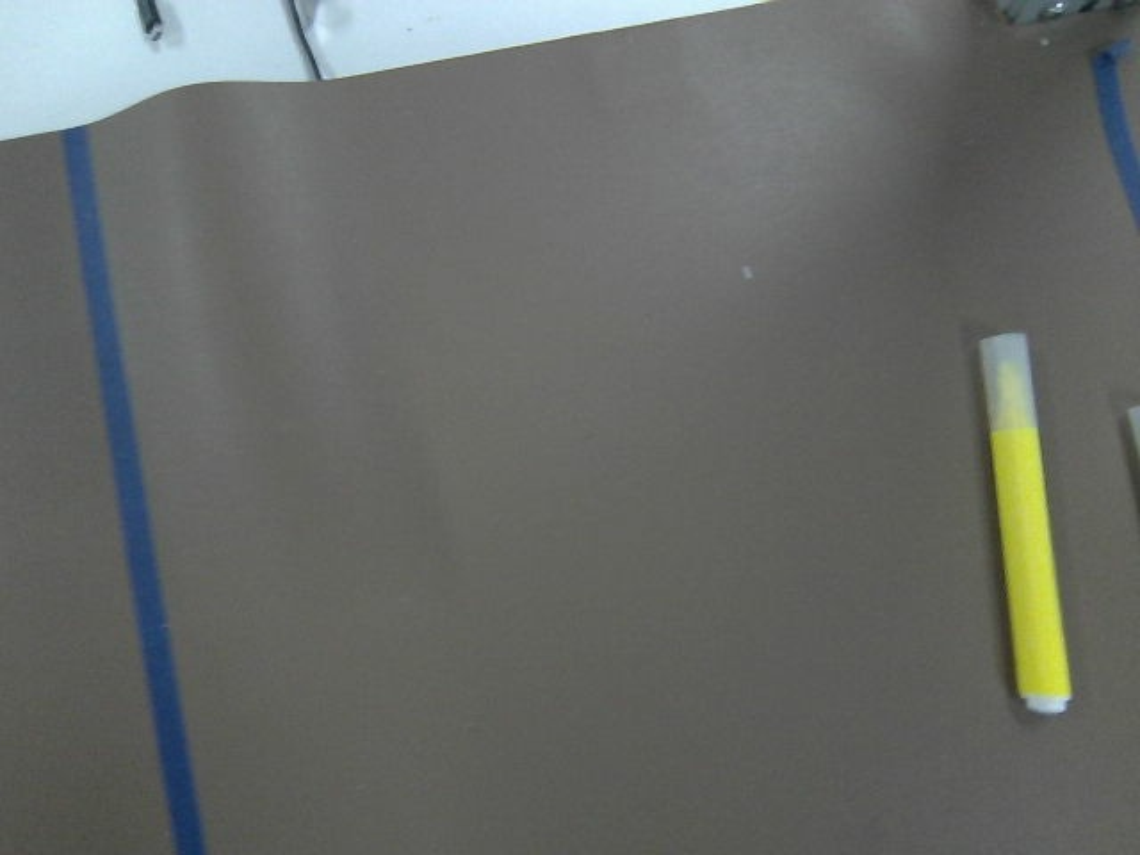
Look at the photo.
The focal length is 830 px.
camera to the yellow pen at (x=1016, y=437) distance pls
(in cm)
about 30 cm
So how long's the yellow pen at (x=1016, y=437), in cm?
about 14 cm
I'm wondering whether the yellow pen at (x=1016, y=437) is less wide than 3 cm. Reply YES or NO.
YES
